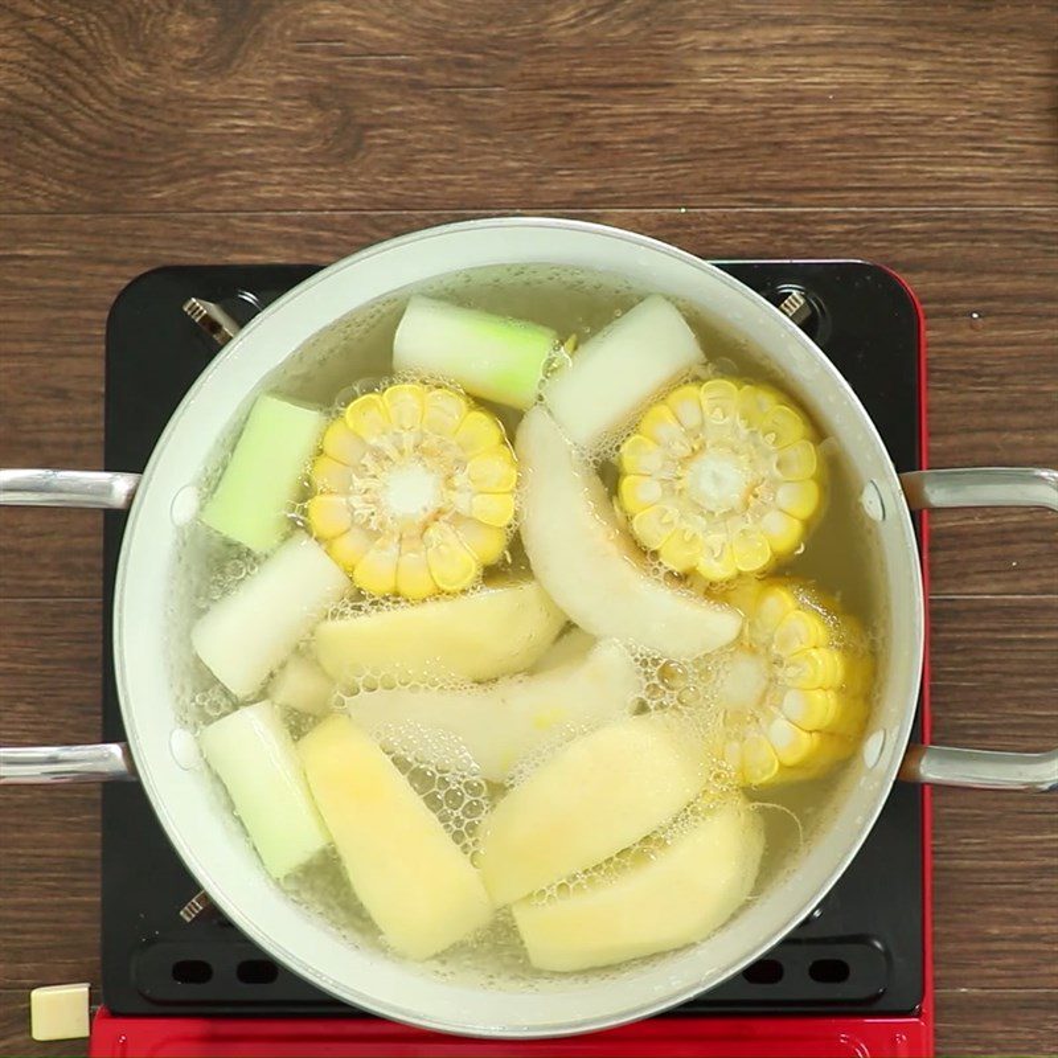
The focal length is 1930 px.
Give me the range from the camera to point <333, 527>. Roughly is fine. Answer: Approximately 55cm.
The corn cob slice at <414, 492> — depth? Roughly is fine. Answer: Around 56cm.
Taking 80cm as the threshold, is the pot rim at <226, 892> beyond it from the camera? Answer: No
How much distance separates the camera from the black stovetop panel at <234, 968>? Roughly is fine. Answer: 56cm.
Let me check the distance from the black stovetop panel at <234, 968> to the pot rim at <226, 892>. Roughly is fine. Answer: Roughly 4cm in a straight line.
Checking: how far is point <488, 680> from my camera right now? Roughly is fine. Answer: It's about 55cm away.
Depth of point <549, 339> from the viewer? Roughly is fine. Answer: I'd say 56cm.
